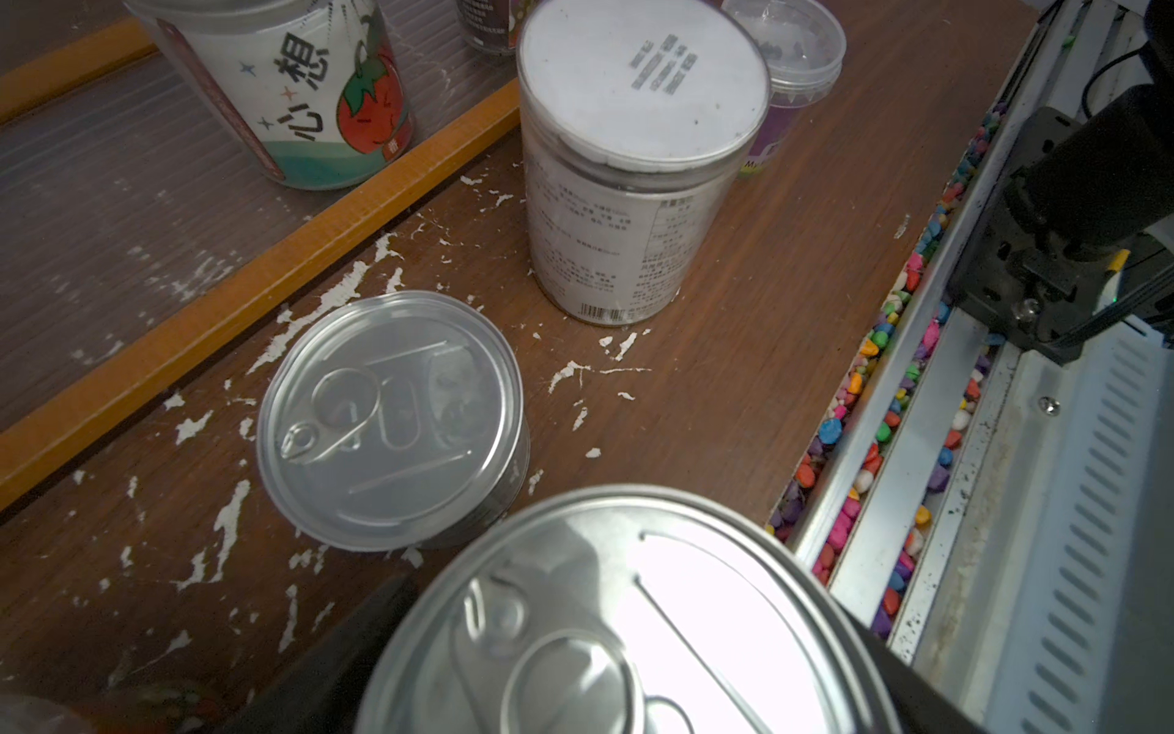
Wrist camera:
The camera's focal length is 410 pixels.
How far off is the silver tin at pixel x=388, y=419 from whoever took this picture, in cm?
About 12.4cm

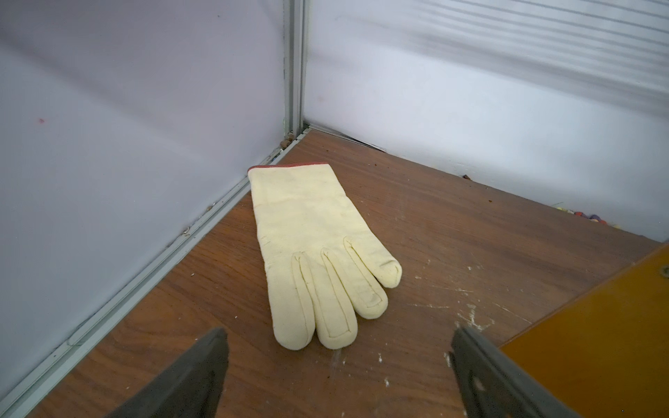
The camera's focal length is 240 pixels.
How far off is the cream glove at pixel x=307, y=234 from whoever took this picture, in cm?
About 27.6cm

